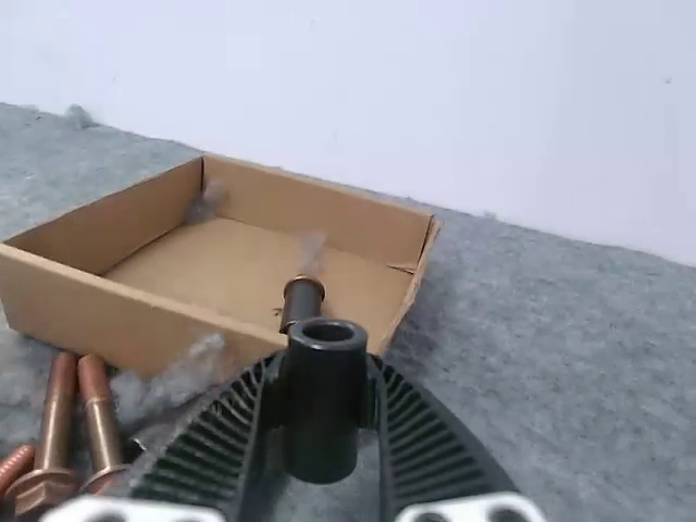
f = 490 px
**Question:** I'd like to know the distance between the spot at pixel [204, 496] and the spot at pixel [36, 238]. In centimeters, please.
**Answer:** I'd say 18.3 cm.

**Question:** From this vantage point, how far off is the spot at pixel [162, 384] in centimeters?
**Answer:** Roughly 17.4 cm.

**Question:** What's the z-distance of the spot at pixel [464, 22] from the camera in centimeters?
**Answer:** That's 35.5 cm.

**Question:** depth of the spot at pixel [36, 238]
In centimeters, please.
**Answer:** Around 21.1 cm.

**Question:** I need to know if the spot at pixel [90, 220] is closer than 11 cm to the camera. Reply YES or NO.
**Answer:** NO

